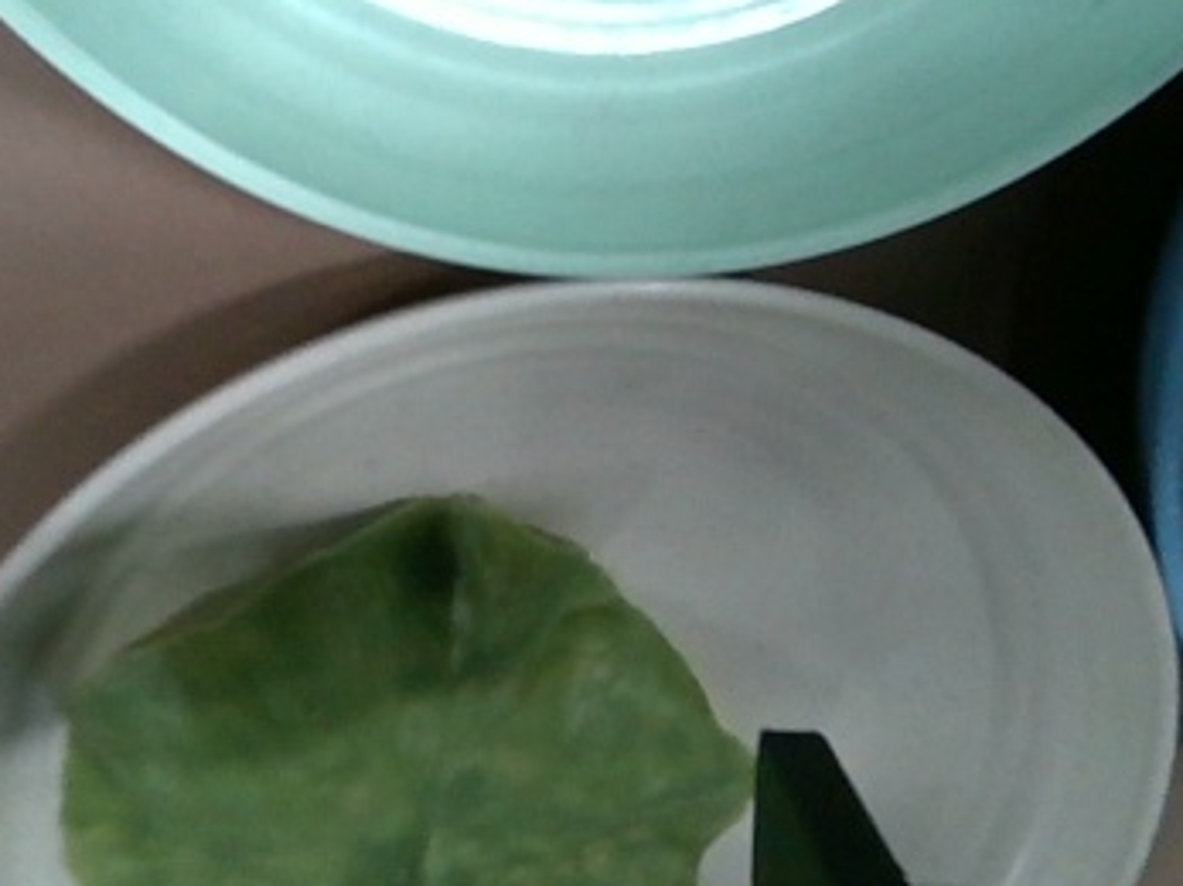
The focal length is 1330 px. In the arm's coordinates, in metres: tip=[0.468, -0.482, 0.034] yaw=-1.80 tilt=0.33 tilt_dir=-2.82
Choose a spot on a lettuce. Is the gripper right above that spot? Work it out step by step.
Lettuce: pixel (407, 795)
Spot straight below the gripper: (344, 658)
Error right in the image ≈ 0.008 m
Error up in the image ≈ -0.026 m
Image right, in the arm's axes = (cos(yaw), sin(yaw)) = (cos(-1.80), sin(-1.80)) = (-0.227, -0.974)
Image up, in the arm's axes = (-sin(yaw), cos(yaw)) = (0.974, -0.227)
Move = error right * image right + error up * image up = 0.008 * (-0.227, -0.974) + (-0.026) * (0.974, -0.227) = (-0.027, -0.002) m
Goal = tip + move = (0.468, -0.482) + (-0.027, -0.002) = (0.441, -0.484) m
Distance to move = sqrt((-0.027)^2 + (-0.002)^2) = 0.027 m
Lined up (within 0.02 m)? 0.027 >= 0.02, so no
